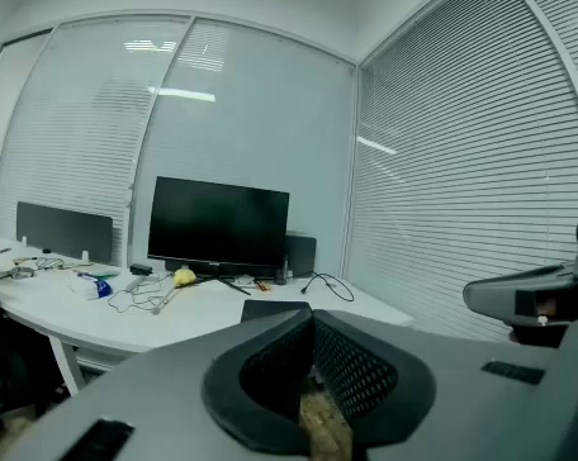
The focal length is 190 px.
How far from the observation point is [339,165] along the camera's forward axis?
1.18 metres

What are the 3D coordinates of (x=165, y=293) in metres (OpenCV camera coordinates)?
(-0.475, 0.242, 0.668)

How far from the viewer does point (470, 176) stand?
0.49m

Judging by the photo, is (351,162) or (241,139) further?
(351,162)

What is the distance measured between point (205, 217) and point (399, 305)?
965mm

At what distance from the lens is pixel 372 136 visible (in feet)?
3.46

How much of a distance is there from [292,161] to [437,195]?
2.612 feet

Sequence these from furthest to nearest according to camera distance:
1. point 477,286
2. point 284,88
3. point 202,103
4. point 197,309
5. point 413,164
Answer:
point 284,88, point 202,103, point 413,164, point 197,309, point 477,286

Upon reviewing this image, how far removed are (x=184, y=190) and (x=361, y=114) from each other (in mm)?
1233

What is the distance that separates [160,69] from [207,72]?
0.30 m

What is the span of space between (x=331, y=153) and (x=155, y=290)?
46.80 inches

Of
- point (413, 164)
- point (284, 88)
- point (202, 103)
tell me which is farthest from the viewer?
point (284, 88)

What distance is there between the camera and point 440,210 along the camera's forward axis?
2.039 feet

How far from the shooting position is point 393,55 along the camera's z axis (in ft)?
2.72

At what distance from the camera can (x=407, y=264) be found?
76.1 centimetres

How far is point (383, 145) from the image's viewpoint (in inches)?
37.58

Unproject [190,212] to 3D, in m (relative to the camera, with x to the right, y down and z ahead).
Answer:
(-0.428, -0.075, 0.795)

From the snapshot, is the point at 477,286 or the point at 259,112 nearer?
the point at 477,286

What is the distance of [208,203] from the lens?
2.662 ft

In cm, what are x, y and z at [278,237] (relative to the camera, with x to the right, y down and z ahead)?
(-5.0, 3.3, 88.3)

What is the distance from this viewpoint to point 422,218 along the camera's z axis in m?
0.70

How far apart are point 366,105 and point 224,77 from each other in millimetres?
957

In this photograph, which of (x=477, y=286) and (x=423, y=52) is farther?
(x=423, y=52)
